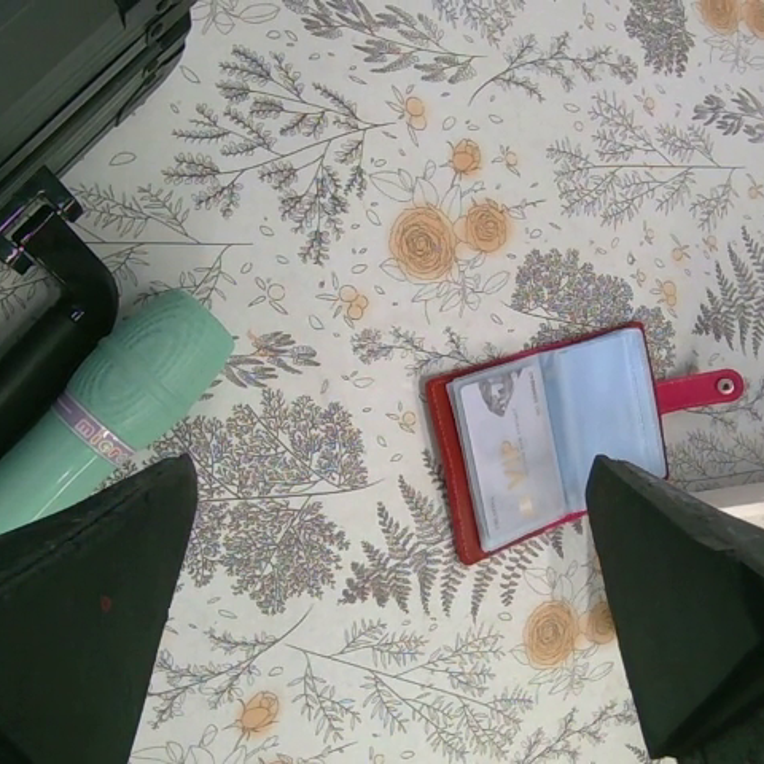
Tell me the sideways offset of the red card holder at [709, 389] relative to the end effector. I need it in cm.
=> right by 19.4 cm
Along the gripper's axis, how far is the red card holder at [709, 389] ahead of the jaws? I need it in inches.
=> ~7.7 in
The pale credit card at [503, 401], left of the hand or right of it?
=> right
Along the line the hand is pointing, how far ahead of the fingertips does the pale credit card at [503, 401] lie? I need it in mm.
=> ~153 mm
